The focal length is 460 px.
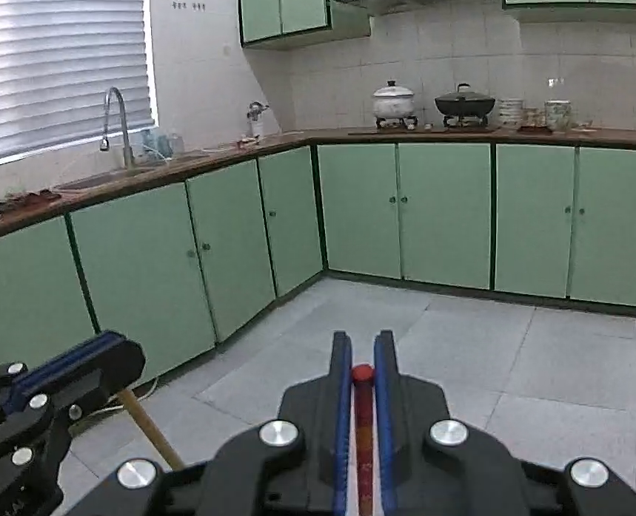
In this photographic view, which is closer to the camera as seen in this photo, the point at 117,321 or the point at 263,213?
the point at 117,321

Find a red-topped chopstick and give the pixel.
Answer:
(364, 491)

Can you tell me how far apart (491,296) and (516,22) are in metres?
1.40

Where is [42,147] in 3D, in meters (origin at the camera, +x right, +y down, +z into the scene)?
(-1.187, -0.449, 1.641)

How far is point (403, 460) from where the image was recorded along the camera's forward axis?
7.8 cm

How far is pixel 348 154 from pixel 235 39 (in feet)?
3.35

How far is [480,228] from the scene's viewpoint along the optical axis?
75.64 inches

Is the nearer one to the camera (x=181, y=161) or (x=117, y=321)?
(x=117, y=321)

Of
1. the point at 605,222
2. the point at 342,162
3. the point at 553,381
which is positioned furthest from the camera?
the point at 342,162

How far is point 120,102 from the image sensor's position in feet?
5.67

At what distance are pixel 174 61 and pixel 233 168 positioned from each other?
80.4 cm

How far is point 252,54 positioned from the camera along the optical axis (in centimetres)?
252.8

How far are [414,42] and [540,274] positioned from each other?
4.676ft

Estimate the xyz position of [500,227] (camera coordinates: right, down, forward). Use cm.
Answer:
(79.2, -13.0, 186.2)

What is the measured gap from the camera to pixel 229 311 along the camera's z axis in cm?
188.7

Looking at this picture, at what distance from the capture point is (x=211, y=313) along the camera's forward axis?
1.80 metres

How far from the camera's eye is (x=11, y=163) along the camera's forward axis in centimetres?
151.6

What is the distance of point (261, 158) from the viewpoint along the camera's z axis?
1.98 metres
